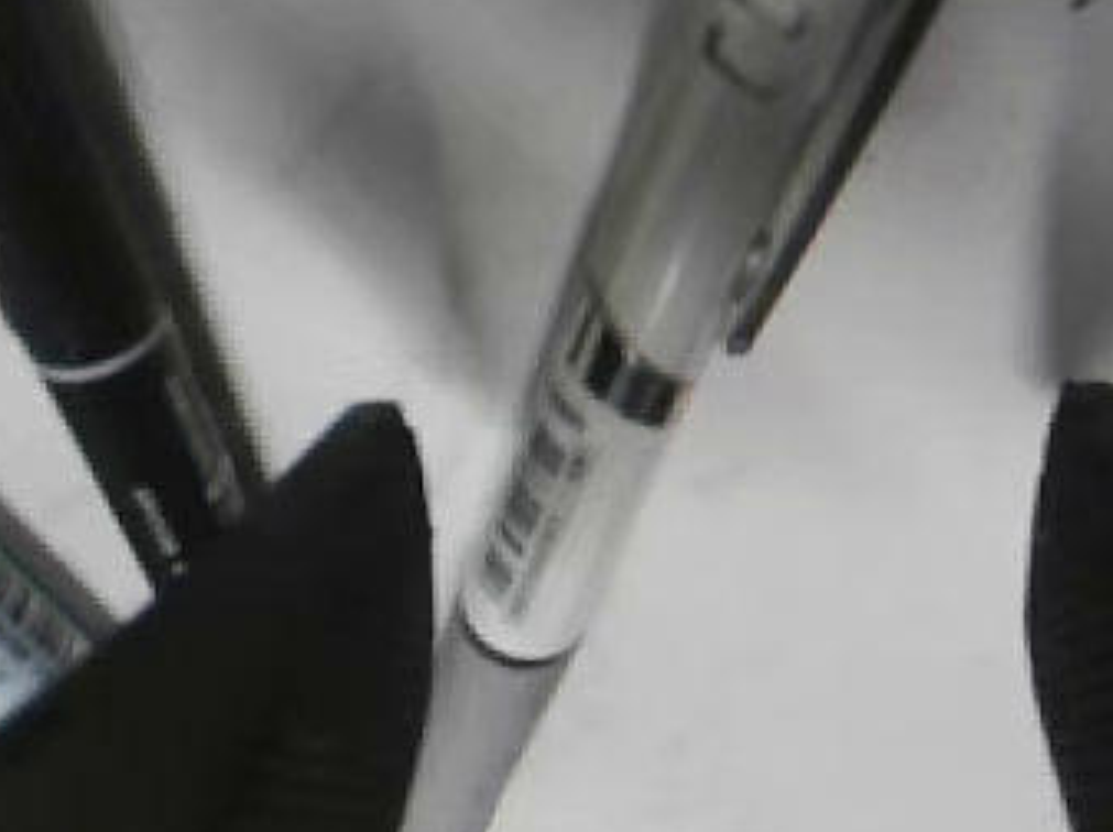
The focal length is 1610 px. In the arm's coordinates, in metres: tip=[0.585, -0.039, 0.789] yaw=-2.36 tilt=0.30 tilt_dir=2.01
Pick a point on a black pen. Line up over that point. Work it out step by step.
Black pen: at (4, 113)
Where the gripper would land: (752, 373)
Error right in the picture ≈ -0.050 m
Error up in the picture ≈ 0.030 m
Picture right, in the arm's axes = (cos(yaw), sin(yaw)) = (cos(-2.36), sin(-2.36)) = (-0.710, -0.704)
Picture up, in the arm's axes = (-sin(yaw), cos(yaw)) = (0.704, -0.710)
Move = error right × picture right + error up × picture up = -0.050 × (-0.710, -0.704) + 0.030 × (0.704, -0.710) = (0.057, 0.014) m
Goal = tip + move = (0.585, -0.039) + (0.057, 0.014) = (0.642, -0.025) m
Distance to move = √(0.057² + 0.014²) = 0.059 m
Lined up before moving (within 0.02 m)? 0.059 ≥ 0.02, so no
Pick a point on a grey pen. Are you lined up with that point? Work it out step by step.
Grey pen: at (682, 245)
Where the gripper would land: (752, 373)
Error right in the picture ≈ -0.004 m
Error up in the picture ≈ 0.021 m
Picture right, in the arm's axes = (cos(yaw), sin(yaw)) = (cos(-2.36), sin(-2.36)) = (-0.710, -0.704)
Picture up, in the arm's axes = (-sin(yaw), cos(yaw)) = (0.704, -0.710)
Move = error right × picture right + error up × picture up = -0.004 × (-0.710, -0.704) + 0.021 × (0.704, -0.710) = (0.018, -0.012) m
Goal = tip + move = (0.585, -0.039) + (0.018, -0.012) = (0.603, -0.051) m
Distance to move = √(0.018² + (-0.012)²) = 0.022 m
Lined up (within 0.02 m)? 0.022 ≥ 0.02, so no
